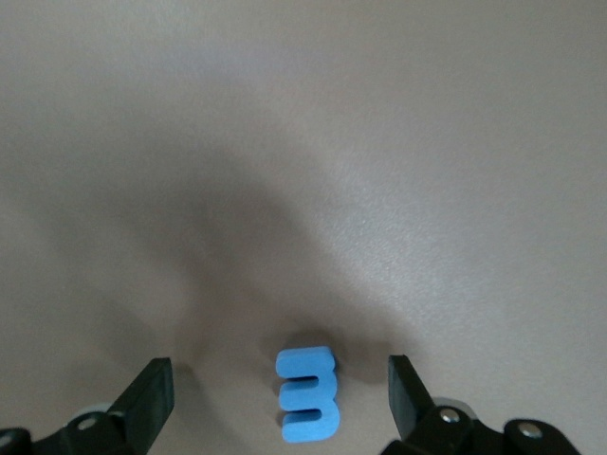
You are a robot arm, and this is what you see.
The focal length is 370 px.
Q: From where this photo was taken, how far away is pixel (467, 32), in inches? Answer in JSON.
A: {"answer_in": 5.8}
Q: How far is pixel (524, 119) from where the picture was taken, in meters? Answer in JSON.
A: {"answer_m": 0.150}
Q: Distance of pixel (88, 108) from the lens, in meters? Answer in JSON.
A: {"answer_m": 0.145}
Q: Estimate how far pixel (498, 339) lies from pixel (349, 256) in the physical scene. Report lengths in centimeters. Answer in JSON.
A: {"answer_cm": 7.4}
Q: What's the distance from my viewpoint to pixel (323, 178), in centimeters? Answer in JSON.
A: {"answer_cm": 14.9}
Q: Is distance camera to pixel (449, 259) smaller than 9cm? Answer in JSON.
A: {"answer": false}
